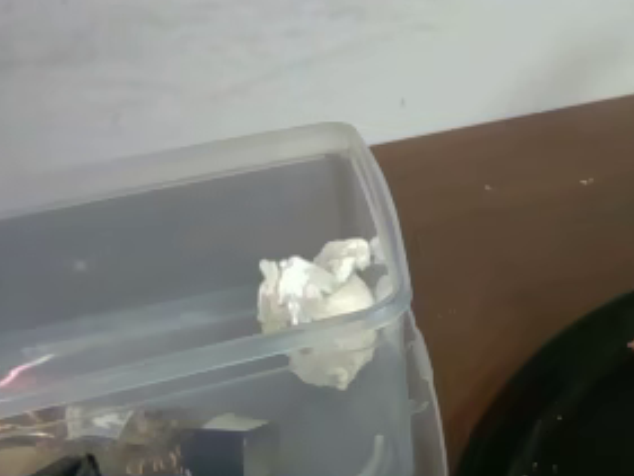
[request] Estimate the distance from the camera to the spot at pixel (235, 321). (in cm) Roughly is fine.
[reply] 43 cm
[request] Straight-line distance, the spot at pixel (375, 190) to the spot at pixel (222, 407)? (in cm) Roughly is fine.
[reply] 12 cm
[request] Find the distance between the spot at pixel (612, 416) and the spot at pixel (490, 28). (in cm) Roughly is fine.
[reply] 38 cm
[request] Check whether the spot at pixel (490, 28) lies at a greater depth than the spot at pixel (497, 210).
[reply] yes
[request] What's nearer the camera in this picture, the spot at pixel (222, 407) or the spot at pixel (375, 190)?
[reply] the spot at pixel (222, 407)
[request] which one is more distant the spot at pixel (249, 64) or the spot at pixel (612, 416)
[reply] the spot at pixel (249, 64)
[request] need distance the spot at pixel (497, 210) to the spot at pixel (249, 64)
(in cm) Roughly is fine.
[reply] 23 cm
